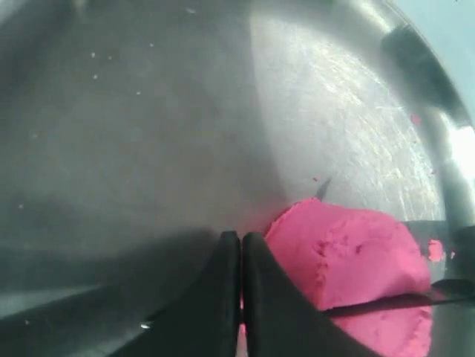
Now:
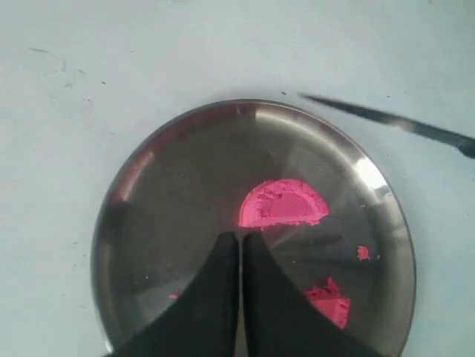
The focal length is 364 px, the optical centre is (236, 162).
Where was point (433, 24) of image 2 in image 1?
out of view
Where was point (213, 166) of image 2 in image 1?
[209, 77]
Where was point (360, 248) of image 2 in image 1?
[432, 243]
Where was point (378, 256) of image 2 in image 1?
[452, 254]
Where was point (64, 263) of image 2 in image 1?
out of view
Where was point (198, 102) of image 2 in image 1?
out of view
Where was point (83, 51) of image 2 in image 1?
out of view
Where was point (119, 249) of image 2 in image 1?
out of view
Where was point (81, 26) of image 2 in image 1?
out of view
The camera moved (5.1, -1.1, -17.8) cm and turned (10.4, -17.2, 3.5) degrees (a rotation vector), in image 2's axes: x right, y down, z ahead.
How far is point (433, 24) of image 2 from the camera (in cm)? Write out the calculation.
In image 1: out of view, so can't triangulate
Estimated depth ≈ 43.8 cm
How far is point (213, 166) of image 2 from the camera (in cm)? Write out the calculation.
In image 1: (209, 77)
Lens distortion: small
With the camera's turn undone = (209, 77) rotated by (-10.4, 17.2, -3.5) degrees = (316, 142)
Parallax in x = 316 - 213 = 103 px
Pixels from centre = 316 - 236 = 80 px
Depth = (focal length * move right - pixels from centre * move ahead) / parallax = (364 * 5.1 - 80 * (-17.8)) / 103 = (1856.4 - (-1424)) / 103 = 3280.4 / 103 = 31.8 cm
